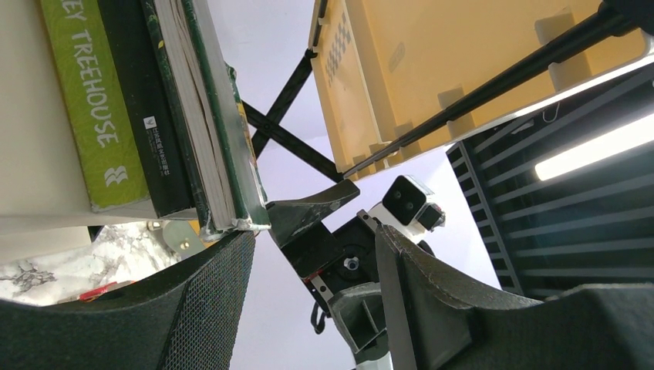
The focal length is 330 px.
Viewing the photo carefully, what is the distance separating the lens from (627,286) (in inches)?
1.40

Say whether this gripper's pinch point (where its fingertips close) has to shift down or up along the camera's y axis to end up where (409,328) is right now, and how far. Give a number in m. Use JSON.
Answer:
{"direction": "down", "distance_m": 0.019}

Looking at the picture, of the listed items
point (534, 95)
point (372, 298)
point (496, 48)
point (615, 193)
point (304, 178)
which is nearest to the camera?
point (534, 95)

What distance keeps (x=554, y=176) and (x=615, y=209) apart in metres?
0.404

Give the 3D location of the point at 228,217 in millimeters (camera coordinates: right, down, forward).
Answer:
(-34, 10, 113)

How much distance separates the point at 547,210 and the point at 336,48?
2394 mm

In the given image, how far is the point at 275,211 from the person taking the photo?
0.932 ft

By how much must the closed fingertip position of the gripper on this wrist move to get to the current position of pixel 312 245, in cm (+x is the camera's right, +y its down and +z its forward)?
(-1.0, 3.7, 18.0)

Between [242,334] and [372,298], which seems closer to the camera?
[372,298]

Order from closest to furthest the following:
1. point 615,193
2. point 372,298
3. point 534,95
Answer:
point 534,95 < point 372,298 < point 615,193

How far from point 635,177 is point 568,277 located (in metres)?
0.857

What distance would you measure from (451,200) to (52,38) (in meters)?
1.144

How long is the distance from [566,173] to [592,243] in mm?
450

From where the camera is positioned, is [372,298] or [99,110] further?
[372,298]

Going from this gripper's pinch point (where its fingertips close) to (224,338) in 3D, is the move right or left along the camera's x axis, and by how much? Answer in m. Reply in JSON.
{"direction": "left", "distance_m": 0.026}

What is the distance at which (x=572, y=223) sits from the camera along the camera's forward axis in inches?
83.40

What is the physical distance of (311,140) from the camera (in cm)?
116.3

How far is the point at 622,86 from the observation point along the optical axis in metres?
1.684

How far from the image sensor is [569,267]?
7.244ft

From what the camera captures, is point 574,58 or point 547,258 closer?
point 574,58

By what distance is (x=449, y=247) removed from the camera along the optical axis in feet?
3.579

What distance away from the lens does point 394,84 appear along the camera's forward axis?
11.77 inches

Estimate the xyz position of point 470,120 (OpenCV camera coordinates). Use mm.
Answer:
(84, -41, 199)

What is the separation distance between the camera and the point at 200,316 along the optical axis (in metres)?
0.085

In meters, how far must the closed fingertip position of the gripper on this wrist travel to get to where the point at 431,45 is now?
0.163

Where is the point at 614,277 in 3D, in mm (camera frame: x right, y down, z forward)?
(1650, 509, 1920)

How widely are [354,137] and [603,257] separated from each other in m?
2.241
